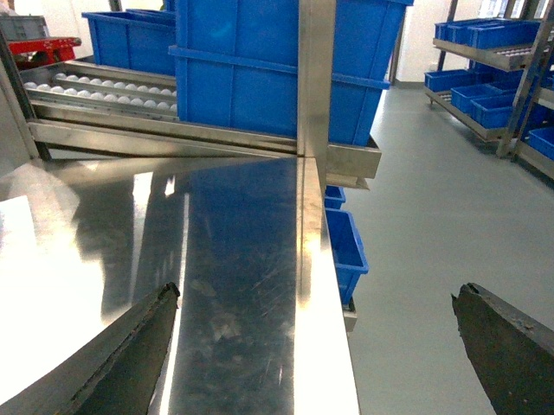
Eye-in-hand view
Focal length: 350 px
Q: How far from the camera would you say the spot at <148, 326> is? Use a full sentence.
A: From the viewpoint of this photo, the spot at <148, 326> is 0.086 m away.
Q: How far is the spot at <27, 149> located from the spot at <148, 326>? Use a full sentence.
A: Between the spot at <27, 149> and the spot at <148, 326>, the distance is 0.849 m.
Q: Of the spot at <246, 341> and the spot at <127, 59>, which has the smaller depth? Use a full sentence.
A: Comparing the spot at <246, 341> and the spot at <127, 59>, the smaller distance from the camera belongs to the spot at <246, 341>.
